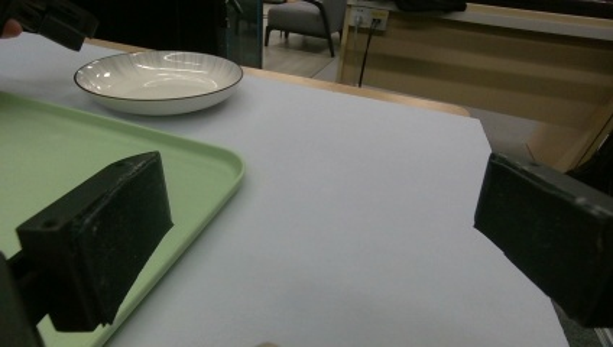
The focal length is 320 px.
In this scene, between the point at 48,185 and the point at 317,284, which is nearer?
the point at 317,284

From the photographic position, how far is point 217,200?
21.6 cm

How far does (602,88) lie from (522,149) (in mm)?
690

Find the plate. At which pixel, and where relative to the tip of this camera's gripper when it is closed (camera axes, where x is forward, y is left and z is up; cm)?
(158, 77), offset (31.7, 21.1, 13.8)

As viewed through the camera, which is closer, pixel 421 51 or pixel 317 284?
pixel 317 284

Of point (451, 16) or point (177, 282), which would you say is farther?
point (451, 16)

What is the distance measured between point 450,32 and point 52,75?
1.432 metres

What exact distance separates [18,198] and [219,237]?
5.64 inches

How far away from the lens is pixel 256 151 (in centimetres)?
30.1

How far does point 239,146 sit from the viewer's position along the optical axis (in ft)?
1.003

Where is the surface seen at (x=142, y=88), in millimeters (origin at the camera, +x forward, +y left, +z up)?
(402, 210, 108)

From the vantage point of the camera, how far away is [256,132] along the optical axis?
1.098ft

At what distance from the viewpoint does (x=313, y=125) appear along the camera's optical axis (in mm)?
357

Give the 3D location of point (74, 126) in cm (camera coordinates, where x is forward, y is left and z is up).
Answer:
(29.9, 22.2, 4.5)

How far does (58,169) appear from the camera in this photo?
24.4 cm

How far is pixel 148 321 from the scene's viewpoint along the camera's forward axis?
15.6 cm

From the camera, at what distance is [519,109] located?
1.426m

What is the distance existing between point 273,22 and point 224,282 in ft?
11.646
